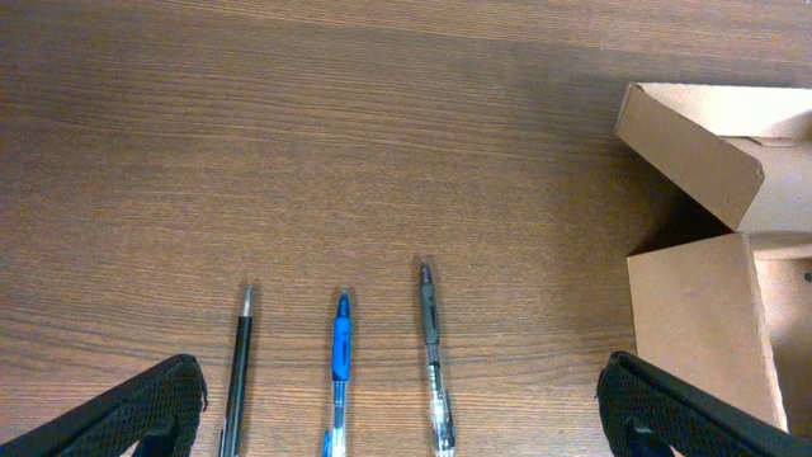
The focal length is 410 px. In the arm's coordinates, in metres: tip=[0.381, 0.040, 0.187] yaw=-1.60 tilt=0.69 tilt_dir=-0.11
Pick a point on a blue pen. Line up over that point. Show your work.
Blue pen: pixel (343, 325)
Where the gripper would land: (386, 341)
Offset right in the image ≈ -0.029 m
Offset up in the image ≈ 0.011 m
Image right, in the arm's axes = (cos(yaw), sin(yaw)) = (cos(-1.60), sin(-1.60)) = (-0.029, -1.000)
Image up, in the arm's axes = (-sin(yaw), cos(yaw)) = (1.000, -0.029)
Move = offset right · image right + offset up · image up = -0.029 · (-0.029, -1.000) + 0.011 · (1.000, -0.029) = (0.012, 0.029) m
New position = tip + move = (0.381, 0.040) + (0.012, 0.029) = (0.393, 0.069) m
Distance to move = √(0.012² + 0.029²) = 0.031 m
Lined up before moving (within 0.02 m)? 0.031 ≥ 0.02, so no
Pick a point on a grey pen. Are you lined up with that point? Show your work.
Grey pen: pixel (440, 397)
Where the gripper would land: (386, 341)
Offset right in the image ≈ 0.037 m
Offset up in the image ≈ -0.036 m
Image right, in the arm's axes = (cos(yaw), sin(yaw)) = (cos(-1.60), sin(-1.60)) = (-0.029, -1.000)
Image up, in the arm's axes = (-sin(yaw), cos(yaw)) = (1.000, -0.029)
Move = offset right · image right + offset up · image up = 0.037 · (-0.029, -1.000) + (-0.036) · (1.000, -0.029) = (-0.037, -0.036) m
New position = tip + move = (0.381, 0.040) + (-0.037, -0.036) = (0.344, 0.004) m
Distance to move = √((-0.037)² + (-0.036)²) = 0.052 m
Lined up (within 0.02 m)? 0.052 ≥ 0.02, so no
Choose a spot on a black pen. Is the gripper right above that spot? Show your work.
Black pen: pixel (230, 436)
Where the gripper would land: (386, 341)
Offset right in the image ≈ -0.098 m
Offset up in the image ≈ -0.059 m
Image right, in the arm's axes = (cos(yaw), sin(yaw)) = (cos(-1.60), sin(-1.60)) = (-0.029, -1.000)
Image up, in the arm's axes = (-sin(yaw), cos(yaw)) = (1.000, -0.029)
Move = offset right · image right + offset up · image up = -0.098 · (-0.029, -1.000) + (-0.059) · (1.000, -0.029) = (-0.056, 0.100) m
New position = tip + move = (0.381, 0.040) + (-0.056, 0.100) = (0.325, 0.140) m
Distance to move = √((-0.056)² + 0.100²) = 0.115 m
Lined up (within 0.02 m)? 0.115 ≥ 0.02, so no
